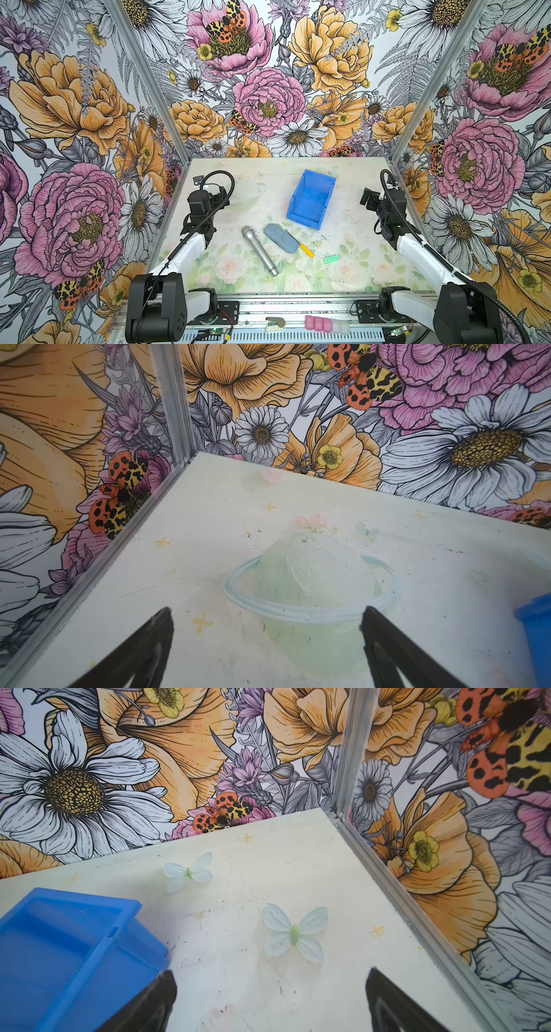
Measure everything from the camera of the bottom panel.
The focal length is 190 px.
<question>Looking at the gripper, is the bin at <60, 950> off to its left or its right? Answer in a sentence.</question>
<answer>From the hand's current position, the bin at <60, 950> is to the left.</answer>
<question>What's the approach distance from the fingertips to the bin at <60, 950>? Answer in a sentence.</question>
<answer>The bin at <60, 950> lies ahead of the gripper tips, along the gripper axis, by 13 cm.</answer>
